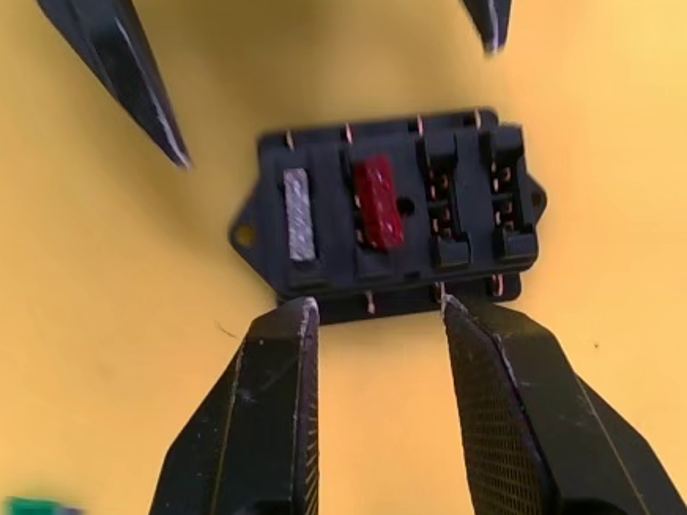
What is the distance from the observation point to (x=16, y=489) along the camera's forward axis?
159 mm

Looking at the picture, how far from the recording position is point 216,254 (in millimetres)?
168

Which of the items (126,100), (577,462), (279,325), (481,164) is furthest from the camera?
(481,164)

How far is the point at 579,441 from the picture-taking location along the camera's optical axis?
63 millimetres

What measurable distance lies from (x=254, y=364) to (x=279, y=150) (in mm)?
88

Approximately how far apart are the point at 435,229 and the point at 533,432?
9.8 cm

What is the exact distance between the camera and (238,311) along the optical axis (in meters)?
0.17

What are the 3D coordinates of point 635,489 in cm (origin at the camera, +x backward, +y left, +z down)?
(-6.1, -2.9, 2.3)

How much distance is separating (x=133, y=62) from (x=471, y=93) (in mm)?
97

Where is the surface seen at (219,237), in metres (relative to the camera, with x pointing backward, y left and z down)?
(-0.169, 0.034, -0.006)

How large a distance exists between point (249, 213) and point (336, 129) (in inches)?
1.32

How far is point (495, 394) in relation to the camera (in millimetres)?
74

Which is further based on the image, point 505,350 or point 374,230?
point 374,230

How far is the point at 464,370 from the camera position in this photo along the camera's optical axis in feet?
0.30

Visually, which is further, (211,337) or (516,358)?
(211,337)

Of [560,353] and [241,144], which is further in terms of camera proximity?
[241,144]

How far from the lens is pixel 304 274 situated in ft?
0.50

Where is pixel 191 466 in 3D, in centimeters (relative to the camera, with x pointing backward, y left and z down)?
(-6.3, 1.6, 2.1)

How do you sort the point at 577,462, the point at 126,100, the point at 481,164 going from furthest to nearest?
the point at 481,164
the point at 126,100
the point at 577,462

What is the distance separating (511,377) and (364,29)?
13.3cm

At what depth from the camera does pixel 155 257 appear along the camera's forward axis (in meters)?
0.17

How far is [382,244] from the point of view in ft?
0.50

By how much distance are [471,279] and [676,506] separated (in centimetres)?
10.9
